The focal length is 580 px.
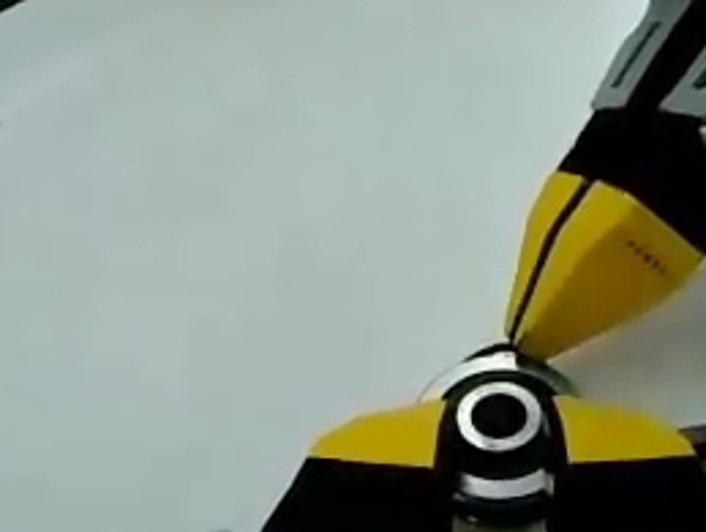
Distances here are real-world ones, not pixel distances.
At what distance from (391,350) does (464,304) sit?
2.9 centimetres

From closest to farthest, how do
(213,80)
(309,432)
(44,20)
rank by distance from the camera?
(309,432)
(213,80)
(44,20)

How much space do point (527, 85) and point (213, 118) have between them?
18.0 cm

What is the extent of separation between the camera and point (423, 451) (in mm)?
96

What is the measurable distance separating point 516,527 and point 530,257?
0.228ft

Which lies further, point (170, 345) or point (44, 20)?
point (44, 20)

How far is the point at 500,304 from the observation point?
0.181 meters

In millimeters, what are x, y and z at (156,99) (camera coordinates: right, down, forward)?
(-137, -102, 363)

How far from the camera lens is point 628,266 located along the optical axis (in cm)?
12.1

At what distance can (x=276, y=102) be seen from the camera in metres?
0.325

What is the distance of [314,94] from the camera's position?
1.065 ft

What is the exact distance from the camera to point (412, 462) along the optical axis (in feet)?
0.301

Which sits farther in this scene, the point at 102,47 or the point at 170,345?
the point at 102,47

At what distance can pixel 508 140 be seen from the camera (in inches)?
9.91

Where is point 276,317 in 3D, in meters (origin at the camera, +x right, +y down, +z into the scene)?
(-0.026, 0.018, 0.196)

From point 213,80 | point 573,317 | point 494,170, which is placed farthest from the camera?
point 213,80

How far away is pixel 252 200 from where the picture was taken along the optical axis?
25.1 centimetres

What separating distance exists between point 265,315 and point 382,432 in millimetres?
102

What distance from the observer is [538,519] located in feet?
0.415

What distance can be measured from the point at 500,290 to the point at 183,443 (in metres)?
0.112

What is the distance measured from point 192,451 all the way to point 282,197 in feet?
0.403

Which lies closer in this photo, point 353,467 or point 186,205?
point 353,467

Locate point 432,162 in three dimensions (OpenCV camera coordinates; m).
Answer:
(0.035, -0.045, 0.249)
